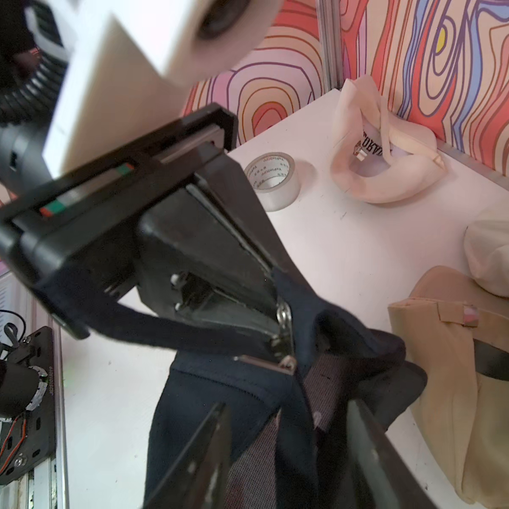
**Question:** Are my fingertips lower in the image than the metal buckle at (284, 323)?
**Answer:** yes

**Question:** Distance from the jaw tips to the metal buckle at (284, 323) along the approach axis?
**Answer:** 1.4 cm

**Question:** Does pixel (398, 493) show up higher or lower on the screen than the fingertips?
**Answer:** lower

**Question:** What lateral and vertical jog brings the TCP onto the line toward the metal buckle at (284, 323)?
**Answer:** left by 0.3 cm / up by 2.5 cm

